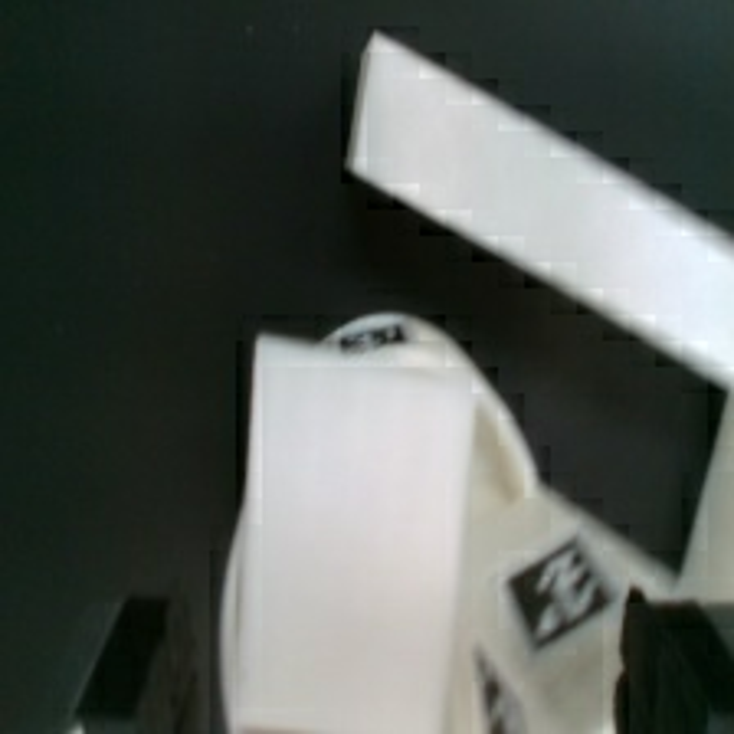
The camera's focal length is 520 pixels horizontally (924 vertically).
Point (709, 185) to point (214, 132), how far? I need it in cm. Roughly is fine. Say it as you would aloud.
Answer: Seventeen centimetres
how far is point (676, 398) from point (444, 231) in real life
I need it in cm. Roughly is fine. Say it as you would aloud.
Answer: Ten centimetres
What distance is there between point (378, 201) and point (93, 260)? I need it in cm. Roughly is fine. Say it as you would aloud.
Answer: Nine centimetres
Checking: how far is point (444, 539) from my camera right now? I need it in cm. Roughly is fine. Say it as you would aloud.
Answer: Eight centimetres
